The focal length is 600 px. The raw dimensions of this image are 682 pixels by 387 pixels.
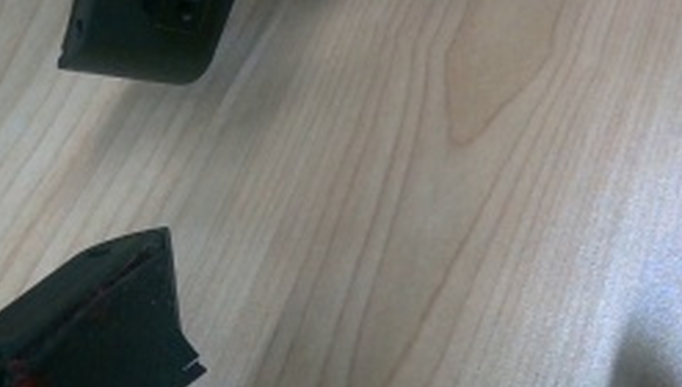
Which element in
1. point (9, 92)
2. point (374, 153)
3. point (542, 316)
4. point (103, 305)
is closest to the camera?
point (103, 305)

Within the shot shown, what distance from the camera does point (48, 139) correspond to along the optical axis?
14.1 centimetres

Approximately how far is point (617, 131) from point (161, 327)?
9.7 centimetres

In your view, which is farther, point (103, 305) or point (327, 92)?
point (327, 92)

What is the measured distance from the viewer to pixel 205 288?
119 mm

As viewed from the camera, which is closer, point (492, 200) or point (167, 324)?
point (167, 324)

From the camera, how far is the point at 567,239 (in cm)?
11.4

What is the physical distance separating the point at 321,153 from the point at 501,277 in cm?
4.6

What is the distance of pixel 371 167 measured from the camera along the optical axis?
0.127 m

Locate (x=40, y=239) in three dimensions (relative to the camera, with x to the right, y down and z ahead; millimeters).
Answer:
(-62, 10, 130)

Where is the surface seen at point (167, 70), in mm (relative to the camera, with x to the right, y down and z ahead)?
(-31, -22, 113)

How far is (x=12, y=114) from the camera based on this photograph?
14.5 centimetres

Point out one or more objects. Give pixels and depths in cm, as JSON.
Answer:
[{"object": "table", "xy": [479, 183], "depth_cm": 12.1}]

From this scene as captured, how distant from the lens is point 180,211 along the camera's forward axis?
0.420ft

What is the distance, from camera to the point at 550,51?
13.4cm

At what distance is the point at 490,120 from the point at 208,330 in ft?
0.237

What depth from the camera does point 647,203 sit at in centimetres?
11.5

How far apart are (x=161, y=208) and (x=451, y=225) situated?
0.198 ft
